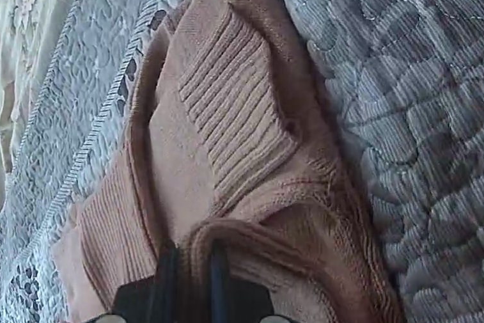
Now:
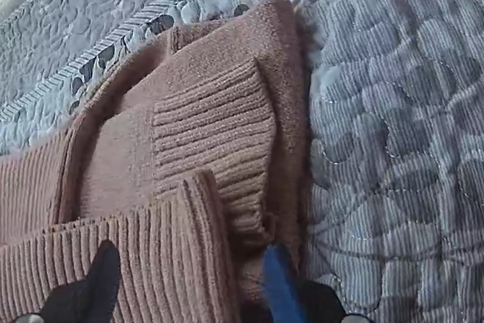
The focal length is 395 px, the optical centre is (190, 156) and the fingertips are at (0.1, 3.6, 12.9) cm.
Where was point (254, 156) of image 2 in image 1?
[259, 78]
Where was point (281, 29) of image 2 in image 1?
out of view
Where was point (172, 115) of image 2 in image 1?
[191, 84]
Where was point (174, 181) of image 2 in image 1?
[215, 136]
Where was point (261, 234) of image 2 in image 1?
[287, 138]
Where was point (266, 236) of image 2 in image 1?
[293, 139]
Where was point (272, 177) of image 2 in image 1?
[280, 88]
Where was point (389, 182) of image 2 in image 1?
[379, 41]
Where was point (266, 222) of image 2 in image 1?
[290, 127]
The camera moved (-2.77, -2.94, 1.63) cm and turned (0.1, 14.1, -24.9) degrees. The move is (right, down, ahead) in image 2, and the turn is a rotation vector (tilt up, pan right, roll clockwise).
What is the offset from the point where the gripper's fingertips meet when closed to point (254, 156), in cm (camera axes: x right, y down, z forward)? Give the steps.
Match in image 1: (259, 78)
Lens distortion: small
Corrected for the turn = (259, 78) rotated by (-0.1, -14.1, 24.9) degrees = (190, 95)
Disparity in x = 190 − 254 = -64 px
Pixels from centre = 190 − 190 = 0 px
Depth = (focal length × move right − pixels from centre × move ahead) / disparity = (395 × (-2.77) − 0 × 1.63) / (-64) = (-1094.15 − 0) / (-64) = -1094.15 / (-64) = 17.1 cm
Right of the camera = (x − centre x) × depth / focal length = (254 − 190) × 17.1 / 395 = 2.8 cm
Down from the camera = (y − centre y) × depth / focal length = (156 − 156) × 17.1 / 395 = 0.0 cm
From the fingertips = (right, down, depth) − fingertips = (2.8, 0.0, 17.1) − (0.1, 3.6, 12.9) = (2.7, -3.6, 4.2) cm
Would the fingertips close on that exact spot? no
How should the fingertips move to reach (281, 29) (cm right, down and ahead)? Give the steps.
Match in image 1: out of view, so can't triangulate
Estimated depth ≈ 19.4 cm
Right of the camera ≈ 4.7 cm
Down from the camera ≈ -6.6 cm
From the fingertips = (right, down, depth) − fingertips = (4.7, -6.6, 19.4) − (0.1, 3.6, 12.9) = (4.6, -10.2, 6.5) cm
Would the fingertips close on that exact spot? no
